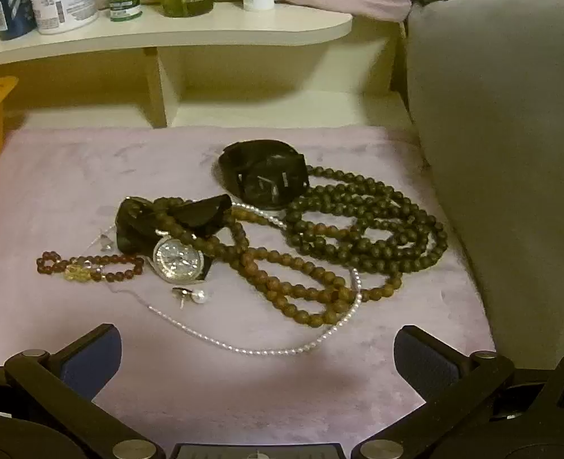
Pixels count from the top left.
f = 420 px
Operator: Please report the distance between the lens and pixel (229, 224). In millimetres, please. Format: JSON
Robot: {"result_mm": 275}
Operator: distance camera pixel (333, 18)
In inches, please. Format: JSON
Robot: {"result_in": 12.7}
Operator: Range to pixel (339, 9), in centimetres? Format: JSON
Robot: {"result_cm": 33.8}
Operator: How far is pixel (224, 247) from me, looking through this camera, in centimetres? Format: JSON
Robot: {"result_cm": 24.2}
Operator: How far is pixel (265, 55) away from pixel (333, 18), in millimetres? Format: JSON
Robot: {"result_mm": 101}
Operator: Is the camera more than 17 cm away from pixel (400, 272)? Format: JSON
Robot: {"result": true}
